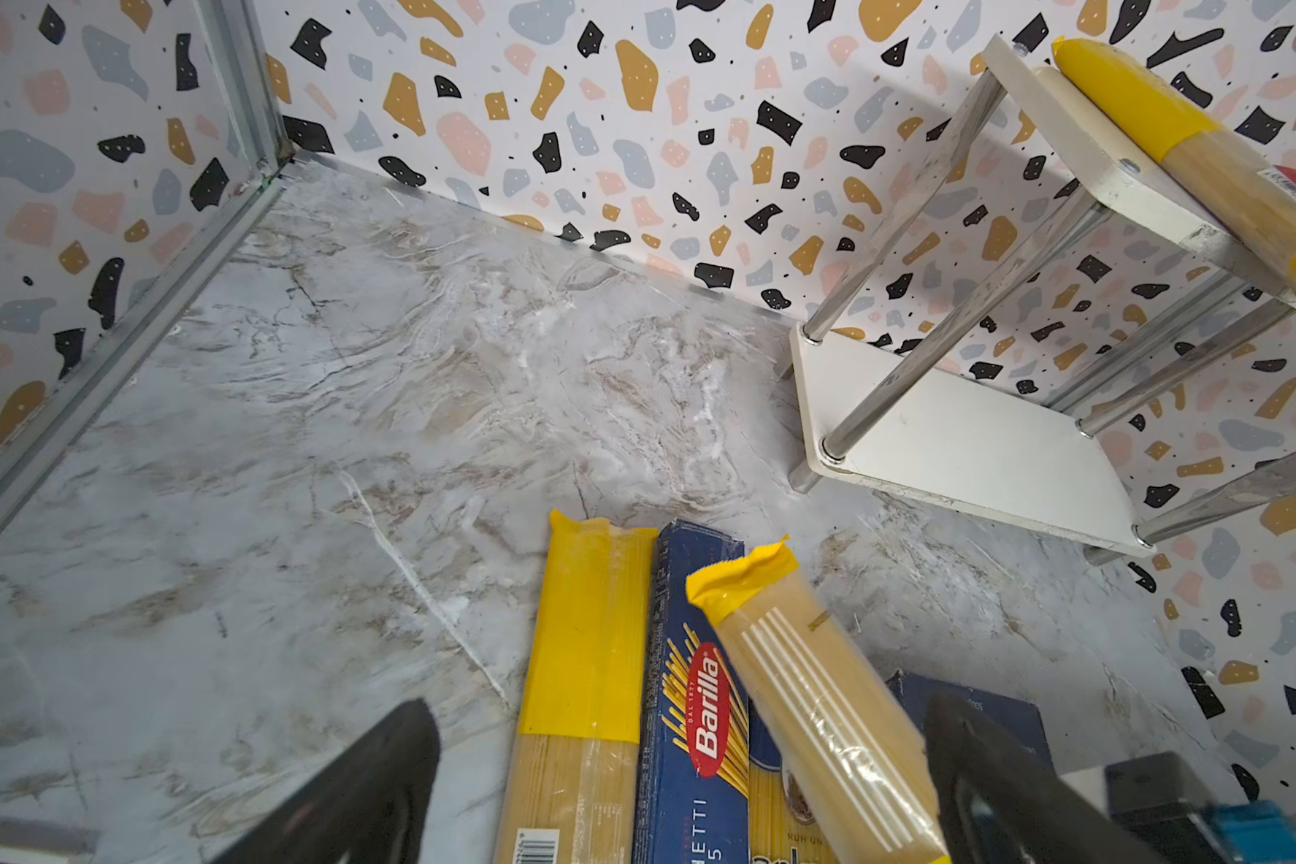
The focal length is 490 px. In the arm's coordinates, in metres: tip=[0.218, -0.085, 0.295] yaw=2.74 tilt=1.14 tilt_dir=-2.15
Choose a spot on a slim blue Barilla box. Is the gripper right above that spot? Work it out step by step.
Slim blue Barilla box: at (696, 716)
Where the gripper would land: (523, 797)
Error right in the image ≈ 0.106 m
Error up in the image ≈ 0.044 m
Image right, in the arm's axes = (cos(yaw), sin(yaw)) = (cos(2.74), sin(2.74)) = (-0.920, 0.391)
Image up, in the arm's axes = (-sin(yaw), cos(yaw)) = (-0.391, -0.920)
Move = error right × image right + error up × image up = 0.106 × (-0.920, 0.391) + 0.044 × (-0.391, -0.920) = (-0.115, 0.001) m
New position = tip + move = (0.218, -0.085) + (-0.115, 0.001) = (0.103, -0.084) m
Distance to move = √((-0.115)² + 0.001²) = 0.115 m
Lined up (within 0.02 m)? 0.115 ≥ 0.02, so no
